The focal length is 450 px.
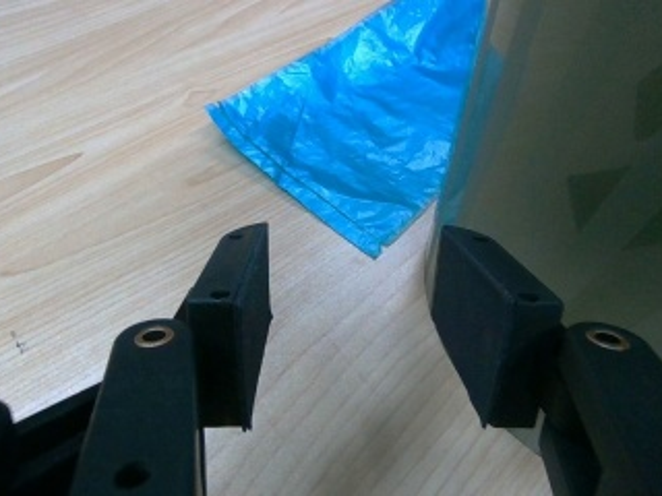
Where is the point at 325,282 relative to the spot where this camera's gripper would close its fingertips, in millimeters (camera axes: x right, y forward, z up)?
(-7, 82, -7)

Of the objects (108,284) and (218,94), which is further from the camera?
(218,94)

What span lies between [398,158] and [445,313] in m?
0.147

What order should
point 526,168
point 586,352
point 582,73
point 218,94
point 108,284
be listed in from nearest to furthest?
1. point 586,352
2. point 582,73
3. point 526,168
4. point 108,284
5. point 218,94

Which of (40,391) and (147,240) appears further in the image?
(147,240)

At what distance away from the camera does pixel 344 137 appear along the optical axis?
24.4 cm

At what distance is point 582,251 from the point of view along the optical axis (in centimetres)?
12.0

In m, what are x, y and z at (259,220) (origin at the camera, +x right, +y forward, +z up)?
(-0.034, 0.213, 0.013)

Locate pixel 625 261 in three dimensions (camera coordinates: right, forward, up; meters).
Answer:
(0.073, 0.114, -0.003)

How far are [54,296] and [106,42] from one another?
0.191 m

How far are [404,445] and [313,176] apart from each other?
0.131 m

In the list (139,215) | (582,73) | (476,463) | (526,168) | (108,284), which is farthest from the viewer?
(139,215)

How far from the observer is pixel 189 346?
68mm

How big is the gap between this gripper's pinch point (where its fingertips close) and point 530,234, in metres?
0.055

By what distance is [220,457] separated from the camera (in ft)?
0.506

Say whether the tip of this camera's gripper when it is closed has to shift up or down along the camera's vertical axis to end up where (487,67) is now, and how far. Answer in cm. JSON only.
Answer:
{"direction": "up", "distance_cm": 5.5}

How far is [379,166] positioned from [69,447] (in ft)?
0.647

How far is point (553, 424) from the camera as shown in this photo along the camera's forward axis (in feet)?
0.243

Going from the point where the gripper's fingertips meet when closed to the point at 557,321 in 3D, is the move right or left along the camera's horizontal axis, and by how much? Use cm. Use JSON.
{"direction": "right", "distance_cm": 3.2}

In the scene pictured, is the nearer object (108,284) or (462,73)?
(108,284)

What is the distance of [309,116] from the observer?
0.803ft

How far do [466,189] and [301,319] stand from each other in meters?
0.085

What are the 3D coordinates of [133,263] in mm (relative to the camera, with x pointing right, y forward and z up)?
(-88, 196, -7)

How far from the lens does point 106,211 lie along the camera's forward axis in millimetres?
211

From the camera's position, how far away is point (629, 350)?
0.225ft

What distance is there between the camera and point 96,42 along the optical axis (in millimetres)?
289

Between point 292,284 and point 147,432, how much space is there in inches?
5.65
